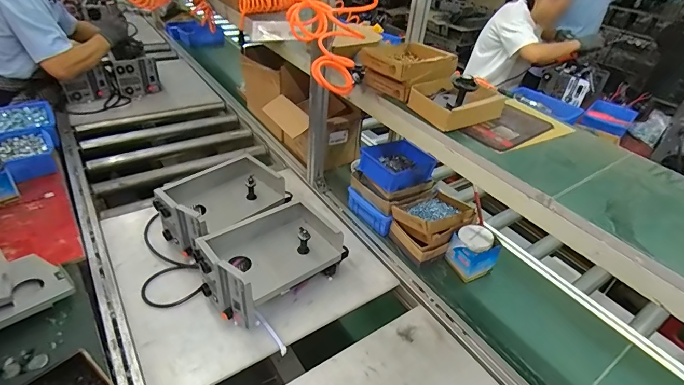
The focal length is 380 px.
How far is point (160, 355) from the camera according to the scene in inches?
29.78

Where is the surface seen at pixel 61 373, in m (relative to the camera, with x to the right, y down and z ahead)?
(-0.484, 0.313, 0.657)

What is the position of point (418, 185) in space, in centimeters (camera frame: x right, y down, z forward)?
(21.7, -2.0, 108.8)

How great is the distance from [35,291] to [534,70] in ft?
7.36

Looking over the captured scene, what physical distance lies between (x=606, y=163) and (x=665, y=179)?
0.10 m

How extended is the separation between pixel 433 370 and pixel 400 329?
109 millimetres

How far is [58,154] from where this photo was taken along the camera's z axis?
3.840ft

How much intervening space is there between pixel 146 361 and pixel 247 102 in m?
1.15

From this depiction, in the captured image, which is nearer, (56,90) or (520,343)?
(520,343)

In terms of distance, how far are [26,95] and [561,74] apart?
2.25 meters

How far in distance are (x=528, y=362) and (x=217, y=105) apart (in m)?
1.53

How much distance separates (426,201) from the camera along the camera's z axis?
1.09 meters

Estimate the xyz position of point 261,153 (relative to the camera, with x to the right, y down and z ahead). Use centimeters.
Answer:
(-30.8, -15.0, 146.0)

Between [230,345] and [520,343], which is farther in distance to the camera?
[520,343]

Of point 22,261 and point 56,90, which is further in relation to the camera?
point 56,90

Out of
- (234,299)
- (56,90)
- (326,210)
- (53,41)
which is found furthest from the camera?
(56,90)

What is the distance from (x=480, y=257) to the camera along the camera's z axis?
944mm

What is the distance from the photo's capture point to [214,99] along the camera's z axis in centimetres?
172.3

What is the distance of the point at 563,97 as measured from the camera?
71.42 inches

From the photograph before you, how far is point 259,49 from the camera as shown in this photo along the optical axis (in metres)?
1.44

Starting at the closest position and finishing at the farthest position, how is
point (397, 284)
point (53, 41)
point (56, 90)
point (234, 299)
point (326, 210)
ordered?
point (234, 299) → point (397, 284) → point (326, 210) → point (53, 41) → point (56, 90)

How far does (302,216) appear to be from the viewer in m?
0.95

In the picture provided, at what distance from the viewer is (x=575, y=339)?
0.88 metres
